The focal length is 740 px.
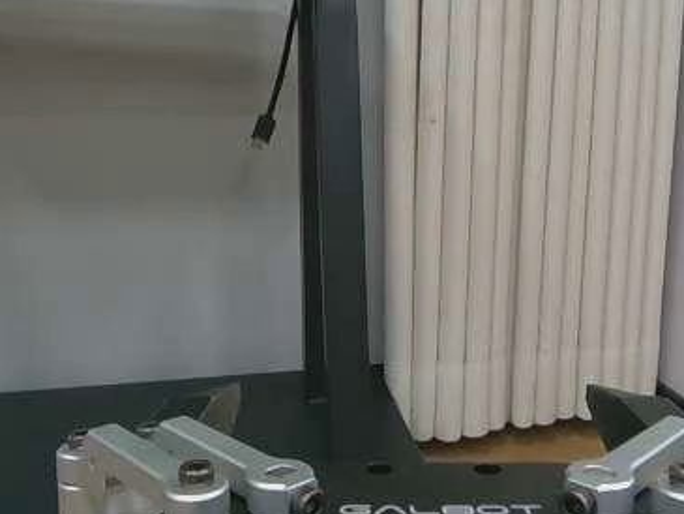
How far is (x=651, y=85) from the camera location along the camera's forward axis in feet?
2.830

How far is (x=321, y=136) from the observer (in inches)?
26.13

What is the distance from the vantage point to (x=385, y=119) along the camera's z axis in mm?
838

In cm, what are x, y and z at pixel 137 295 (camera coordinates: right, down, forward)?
(-26.2, 4.9, 96.2)

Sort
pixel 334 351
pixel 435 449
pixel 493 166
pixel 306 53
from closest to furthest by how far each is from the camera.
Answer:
1. pixel 334 351
2. pixel 306 53
3. pixel 493 166
4. pixel 435 449

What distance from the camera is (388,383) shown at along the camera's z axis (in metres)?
0.920

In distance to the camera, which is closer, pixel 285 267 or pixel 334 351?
pixel 334 351

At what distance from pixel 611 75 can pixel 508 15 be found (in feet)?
0.492

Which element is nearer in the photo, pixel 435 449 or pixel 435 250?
pixel 435 250

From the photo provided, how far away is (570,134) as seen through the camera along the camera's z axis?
2.817 feet

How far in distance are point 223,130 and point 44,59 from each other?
221mm

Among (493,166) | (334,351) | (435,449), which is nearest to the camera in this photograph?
(334,351)

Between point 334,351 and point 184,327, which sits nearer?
point 334,351

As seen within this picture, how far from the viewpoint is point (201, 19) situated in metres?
0.884

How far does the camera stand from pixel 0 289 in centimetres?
92.6

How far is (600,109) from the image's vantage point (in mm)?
858

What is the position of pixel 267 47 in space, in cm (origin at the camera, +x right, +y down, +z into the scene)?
(-9.2, -26.1, 90.8)

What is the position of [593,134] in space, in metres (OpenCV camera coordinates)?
(0.303, -0.148, 0.864)

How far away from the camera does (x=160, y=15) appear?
0.873 meters

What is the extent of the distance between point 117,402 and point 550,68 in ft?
2.140

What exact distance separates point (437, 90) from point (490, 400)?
39.2cm

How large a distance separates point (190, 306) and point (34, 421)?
0.749 ft

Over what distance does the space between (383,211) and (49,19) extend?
450 millimetres
